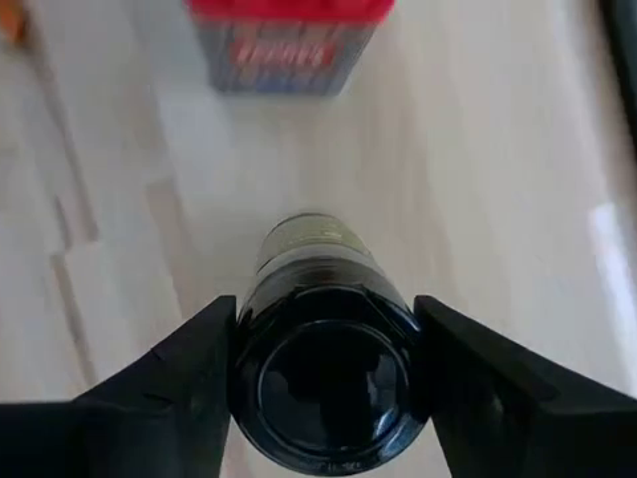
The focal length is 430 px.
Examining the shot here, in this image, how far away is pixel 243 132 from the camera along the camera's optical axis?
0.199m

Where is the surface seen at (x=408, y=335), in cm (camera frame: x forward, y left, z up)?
(8.6, -1.7, -1.9)

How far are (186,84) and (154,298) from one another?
197 mm

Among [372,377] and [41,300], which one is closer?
[372,377]

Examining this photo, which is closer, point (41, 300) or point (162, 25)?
point (162, 25)

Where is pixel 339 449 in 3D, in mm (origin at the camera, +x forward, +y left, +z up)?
(87, -4, -43)

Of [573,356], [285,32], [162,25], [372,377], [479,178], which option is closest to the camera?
[372,377]

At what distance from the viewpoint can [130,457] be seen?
0.146ft

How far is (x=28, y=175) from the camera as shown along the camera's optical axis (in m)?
0.319

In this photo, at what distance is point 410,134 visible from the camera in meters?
0.209

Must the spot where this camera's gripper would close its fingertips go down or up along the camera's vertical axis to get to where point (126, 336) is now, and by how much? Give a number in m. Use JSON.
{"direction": "down", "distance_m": 0.059}

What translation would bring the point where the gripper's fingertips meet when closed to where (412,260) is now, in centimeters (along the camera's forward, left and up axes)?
(10.2, -4.3, 0.9)

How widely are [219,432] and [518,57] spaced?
0.714ft

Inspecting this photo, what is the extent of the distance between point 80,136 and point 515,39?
304 mm

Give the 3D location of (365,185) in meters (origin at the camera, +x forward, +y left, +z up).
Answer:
(0.207, -0.022, 0.026)

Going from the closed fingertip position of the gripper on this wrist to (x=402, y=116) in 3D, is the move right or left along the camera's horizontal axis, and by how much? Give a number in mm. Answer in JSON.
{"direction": "right", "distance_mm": 38}

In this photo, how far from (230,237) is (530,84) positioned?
0.163 m

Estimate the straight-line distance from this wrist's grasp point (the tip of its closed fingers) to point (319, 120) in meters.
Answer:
0.120

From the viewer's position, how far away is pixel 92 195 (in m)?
0.327

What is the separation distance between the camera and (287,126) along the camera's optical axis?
20.1 cm

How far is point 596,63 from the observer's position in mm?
381

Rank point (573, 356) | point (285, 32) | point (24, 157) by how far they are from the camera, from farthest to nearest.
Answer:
1. point (573, 356)
2. point (24, 157)
3. point (285, 32)

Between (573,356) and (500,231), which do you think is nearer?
(500,231)

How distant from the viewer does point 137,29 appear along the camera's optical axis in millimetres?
328

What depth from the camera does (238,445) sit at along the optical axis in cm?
34.6

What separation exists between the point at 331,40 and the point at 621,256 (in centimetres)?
36.6

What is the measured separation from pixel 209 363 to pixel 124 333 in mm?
299
